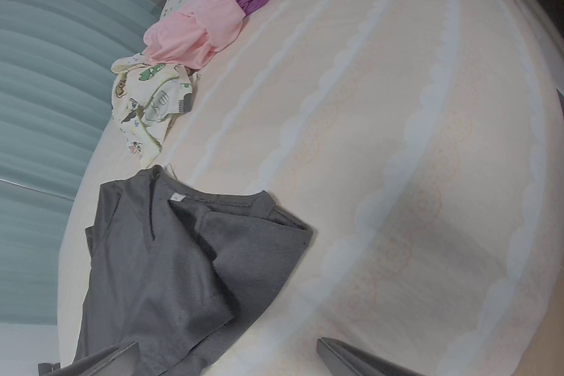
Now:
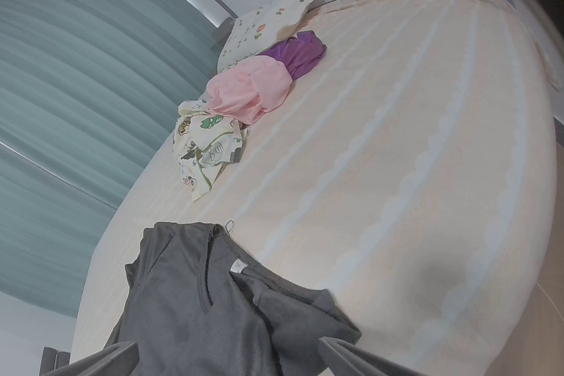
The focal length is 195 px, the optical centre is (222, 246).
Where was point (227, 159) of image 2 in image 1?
[175, 109]
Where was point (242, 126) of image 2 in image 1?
[190, 71]
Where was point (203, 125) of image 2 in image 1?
[142, 77]
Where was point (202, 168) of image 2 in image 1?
[147, 127]
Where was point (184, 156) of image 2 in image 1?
[124, 119]
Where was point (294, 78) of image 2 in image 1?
[247, 13]
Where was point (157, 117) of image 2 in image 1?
[100, 94]
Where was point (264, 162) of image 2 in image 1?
[222, 102]
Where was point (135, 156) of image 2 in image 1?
[86, 142]
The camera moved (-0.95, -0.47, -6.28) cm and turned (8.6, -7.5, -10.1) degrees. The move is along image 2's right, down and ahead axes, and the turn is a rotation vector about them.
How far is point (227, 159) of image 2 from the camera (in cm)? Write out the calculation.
In image 1: (175, 109)
Lens distortion: too large to triangulate
Estimated depth ≈ 32.6 cm
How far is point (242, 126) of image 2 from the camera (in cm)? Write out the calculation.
In image 1: (190, 71)
Lens distortion: too large to triangulate
Estimated depth ≈ 37.5 cm
